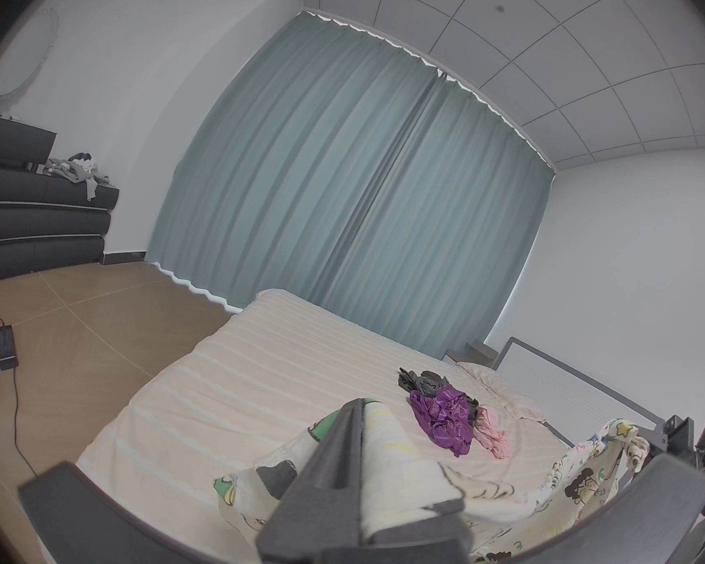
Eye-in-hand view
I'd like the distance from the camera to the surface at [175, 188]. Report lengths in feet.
4.7 ft.

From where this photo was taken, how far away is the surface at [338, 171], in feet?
5.2 ft.

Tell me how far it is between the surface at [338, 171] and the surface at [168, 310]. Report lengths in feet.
5.1 ft.

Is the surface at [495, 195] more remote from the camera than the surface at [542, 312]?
Yep.

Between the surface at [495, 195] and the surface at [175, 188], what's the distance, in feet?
9.4 ft.

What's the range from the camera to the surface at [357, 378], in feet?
2.4 ft.

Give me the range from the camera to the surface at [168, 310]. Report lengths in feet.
3.8 ft.

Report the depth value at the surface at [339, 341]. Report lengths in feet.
3.3 ft.

